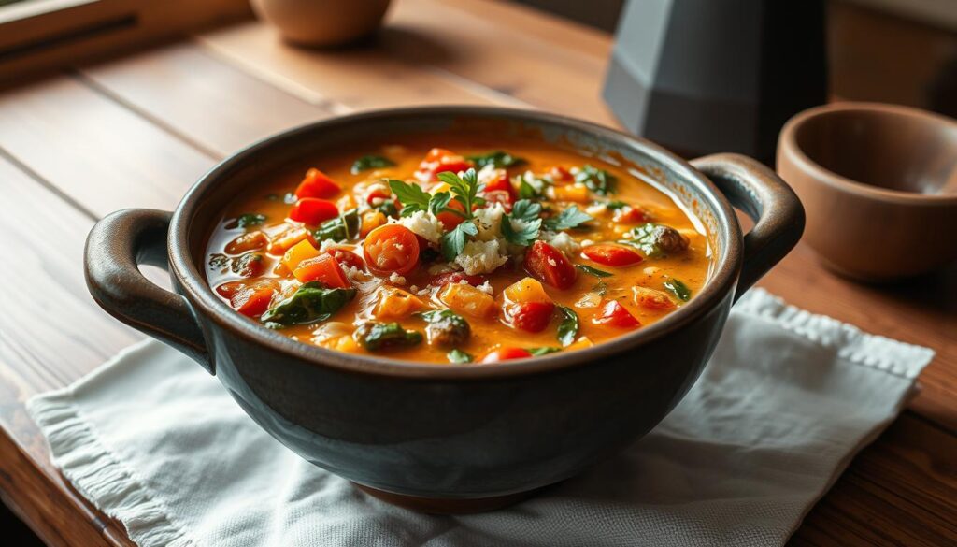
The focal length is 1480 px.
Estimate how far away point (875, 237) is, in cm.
66.9
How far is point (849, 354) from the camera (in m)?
0.647
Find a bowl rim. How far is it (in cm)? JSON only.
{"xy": [421, 368], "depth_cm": 46.8}
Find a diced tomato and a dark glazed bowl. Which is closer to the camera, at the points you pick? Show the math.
Diced tomato: at (611, 255), depth ≈ 58.3 cm
Dark glazed bowl: at (425, 399), depth ≈ 47.3 cm
Depths: 47.3 < 58.3
Answer: dark glazed bowl
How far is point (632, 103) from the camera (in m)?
0.835
